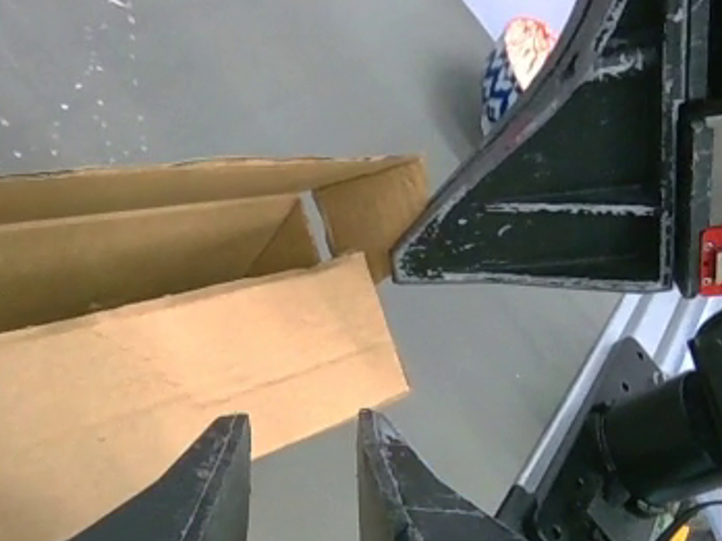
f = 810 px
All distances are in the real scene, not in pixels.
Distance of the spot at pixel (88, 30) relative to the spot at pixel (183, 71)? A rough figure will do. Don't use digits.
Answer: fifty millimetres
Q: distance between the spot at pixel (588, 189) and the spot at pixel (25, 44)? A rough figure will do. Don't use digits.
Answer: two hundred forty-eight millimetres
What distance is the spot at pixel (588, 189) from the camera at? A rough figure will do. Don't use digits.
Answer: two hundred thirty-two millimetres
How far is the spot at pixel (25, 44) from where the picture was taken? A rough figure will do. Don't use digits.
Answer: three hundred forty-five millimetres
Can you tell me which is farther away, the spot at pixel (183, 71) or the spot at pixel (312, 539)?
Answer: the spot at pixel (183, 71)
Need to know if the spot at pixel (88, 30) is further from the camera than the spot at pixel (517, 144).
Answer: yes
